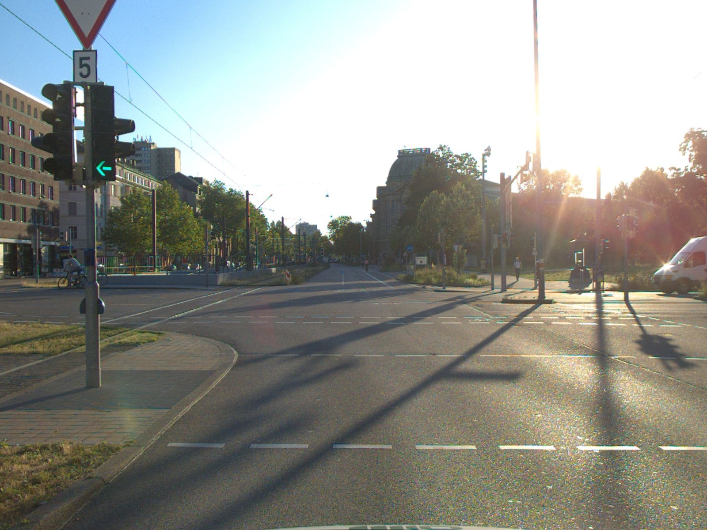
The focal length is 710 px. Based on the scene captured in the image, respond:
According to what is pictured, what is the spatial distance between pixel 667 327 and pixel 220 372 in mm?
11841

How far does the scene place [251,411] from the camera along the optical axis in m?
7.27

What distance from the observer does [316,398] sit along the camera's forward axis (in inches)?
317

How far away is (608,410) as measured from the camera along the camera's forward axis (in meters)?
7.45

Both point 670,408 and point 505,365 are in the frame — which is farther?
point 505,365

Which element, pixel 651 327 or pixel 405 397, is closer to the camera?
pixel 405 397

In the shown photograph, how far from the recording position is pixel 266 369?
10.2 metres

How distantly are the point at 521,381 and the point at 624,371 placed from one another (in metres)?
1.92

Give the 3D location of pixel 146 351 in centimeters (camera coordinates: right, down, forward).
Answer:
(-352, 141, 1220)

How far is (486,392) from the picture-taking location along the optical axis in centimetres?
847

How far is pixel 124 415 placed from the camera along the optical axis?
7.10 m

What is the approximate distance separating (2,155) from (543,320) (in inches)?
2996

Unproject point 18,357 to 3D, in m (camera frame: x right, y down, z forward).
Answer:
(-5.50, 1.45, 11.83)

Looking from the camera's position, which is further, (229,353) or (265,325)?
(265,325)

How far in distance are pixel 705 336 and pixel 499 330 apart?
14.4ft

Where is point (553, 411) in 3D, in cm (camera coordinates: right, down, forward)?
(210, 147, 745)

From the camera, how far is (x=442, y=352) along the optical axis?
12280 millimetres

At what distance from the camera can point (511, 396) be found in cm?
822

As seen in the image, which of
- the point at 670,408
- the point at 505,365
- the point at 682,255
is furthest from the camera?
the point at 682,255

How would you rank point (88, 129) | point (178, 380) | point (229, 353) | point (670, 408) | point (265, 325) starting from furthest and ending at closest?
point (265, 325) → point (229, 353) → point (178, 380) → point (88, 129) → point (670, 408)

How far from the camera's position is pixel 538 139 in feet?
88.6

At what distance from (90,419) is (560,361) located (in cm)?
719

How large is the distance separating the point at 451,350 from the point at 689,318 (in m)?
10.1
